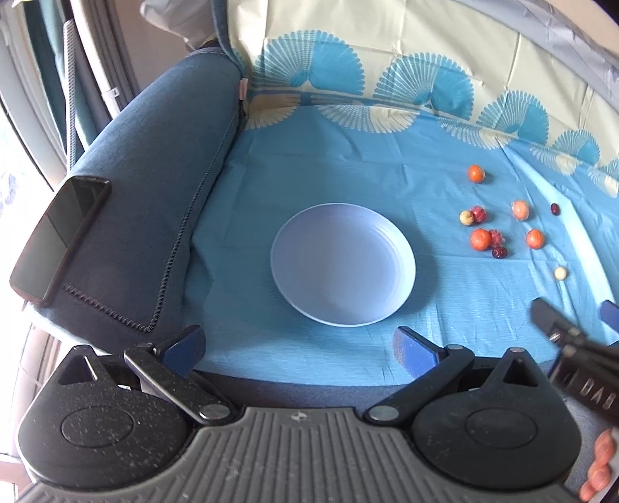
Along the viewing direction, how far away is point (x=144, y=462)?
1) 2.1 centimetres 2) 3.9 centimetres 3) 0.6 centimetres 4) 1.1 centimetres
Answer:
2) 3.9 centimetres
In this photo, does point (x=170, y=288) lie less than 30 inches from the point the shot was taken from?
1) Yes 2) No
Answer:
1) Yes
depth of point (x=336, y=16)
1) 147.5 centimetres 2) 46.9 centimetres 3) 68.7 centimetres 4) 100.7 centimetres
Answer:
2) 46.9 centimetres
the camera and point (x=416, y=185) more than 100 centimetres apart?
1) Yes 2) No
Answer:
2) No
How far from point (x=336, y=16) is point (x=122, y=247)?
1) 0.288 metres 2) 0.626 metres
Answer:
2) 0.626 metres
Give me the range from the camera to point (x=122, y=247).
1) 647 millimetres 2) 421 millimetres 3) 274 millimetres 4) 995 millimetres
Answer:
3) 274 millimetres
